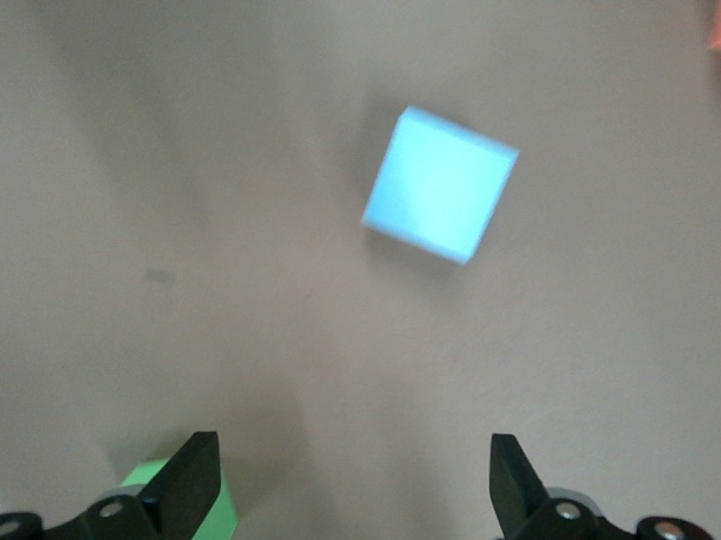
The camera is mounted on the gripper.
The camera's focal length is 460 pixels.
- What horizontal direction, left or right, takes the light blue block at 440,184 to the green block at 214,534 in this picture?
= left
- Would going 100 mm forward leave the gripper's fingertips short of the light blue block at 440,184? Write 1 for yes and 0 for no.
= 0
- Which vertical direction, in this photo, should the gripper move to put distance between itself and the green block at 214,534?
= up
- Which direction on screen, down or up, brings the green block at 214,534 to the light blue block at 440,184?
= up
